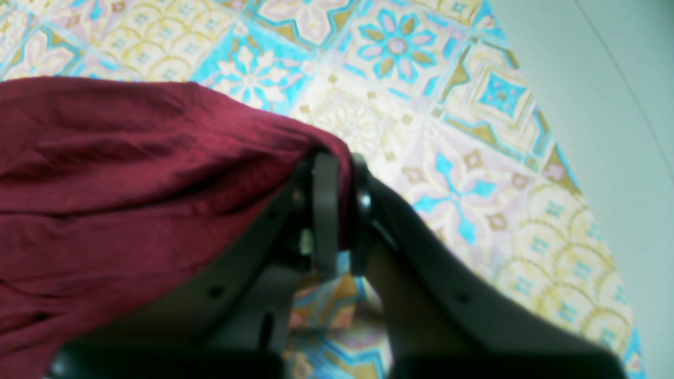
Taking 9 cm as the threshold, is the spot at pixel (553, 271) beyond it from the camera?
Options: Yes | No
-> Yes
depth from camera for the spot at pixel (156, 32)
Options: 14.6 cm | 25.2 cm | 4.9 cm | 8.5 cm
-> 25.2 cm
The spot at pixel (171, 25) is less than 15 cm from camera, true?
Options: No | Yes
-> No
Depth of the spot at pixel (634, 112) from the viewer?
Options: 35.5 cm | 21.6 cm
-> 21.6 cm
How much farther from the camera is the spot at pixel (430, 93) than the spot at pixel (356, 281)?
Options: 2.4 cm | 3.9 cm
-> 3.9 cm
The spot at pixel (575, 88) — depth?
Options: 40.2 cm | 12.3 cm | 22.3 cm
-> 22.3 cm
